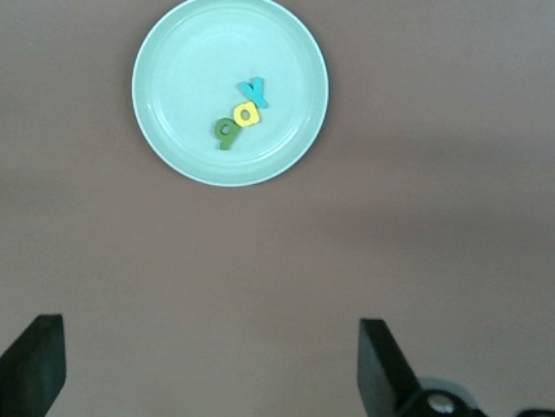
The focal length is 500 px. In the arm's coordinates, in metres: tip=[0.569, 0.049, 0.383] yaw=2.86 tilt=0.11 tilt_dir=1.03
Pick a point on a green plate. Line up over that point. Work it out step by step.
Green plate: pixel (166, 87)
Where the gripper would land: (244, 125)
Gap right in the picture ≈ -0.081 m
Gap up in the picture ≈ 0.042 m
Picture right, in the arm's axes = (cos(yaw), sin(yaw)) = (cos(2.86), sin(2.86)) = (-0.961, 0.278)
Picture up, in the arm's axes = (-sin(yaw), cos(yaw)) = (-0.278, -0.961)
Move = gap right * picture right + gap up * picture up = -0.081 * (-0.961, 0.278) + 0.042 * (-0.278, -0.961) = (0.066, -0.063) m
Target = tip + move = (0.569, 0.049) + (0.066, -0.063) = (0.635, -0.014) m
Distance to move = sqrt(0.066^2 + (-0.063)^2) = 0.091 m
Lined up before moving (within 0.02 m)? 0.091 >= 0.02, so no
